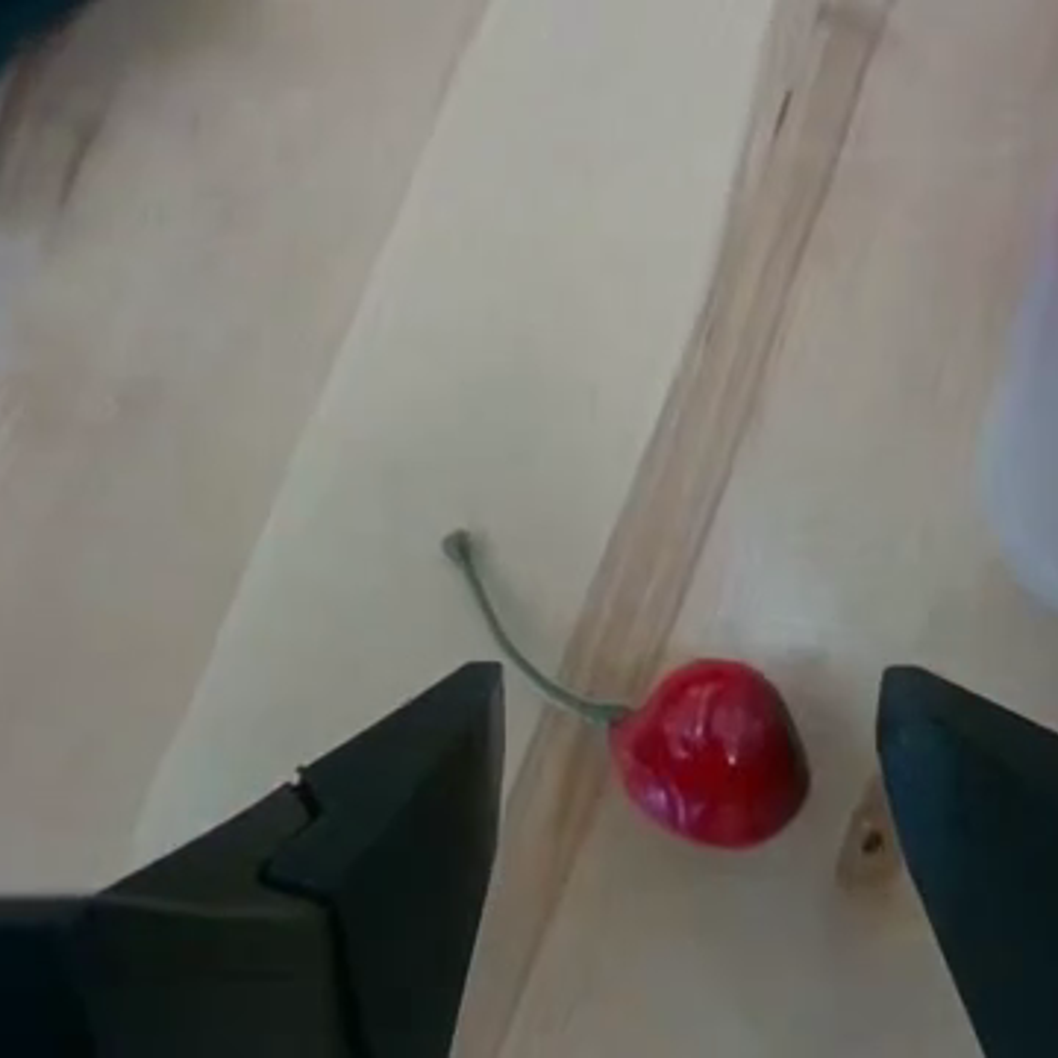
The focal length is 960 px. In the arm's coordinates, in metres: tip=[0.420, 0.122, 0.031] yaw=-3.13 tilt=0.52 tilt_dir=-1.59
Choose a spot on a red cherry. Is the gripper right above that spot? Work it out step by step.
Red cherry: at (715, 753)
Going straight down, the gripper lands at: (687, 705)
Offset right in the image ≈ 0.003 m
Offset up in the image ≈ -0.006 m
Image right, in the arm's axes = (cos(yaw), sin(yaw)) = (cos(-3.13), sin(-3.13)) = (-1.000, -0.012)
Image up, in the arm's axes = (-sin(yaw), cos(yaw)) = (0.012, -1.000)
Move = offset right × image right + offset up × image up = 0.003 × (-1.000, -0.012) + (-0.006) × (0.012, -1.000) = (-0.003, 0.006) m
New position = tip + move = (0.420, 0.122) + (-0.003, 0.006) = (0.417, 0.128) m
Distance to move = √((-0.003)² + 0.006²) = 0.007 m
Lined up (within 0.02 m)? 0.007 < 0.02, so yes
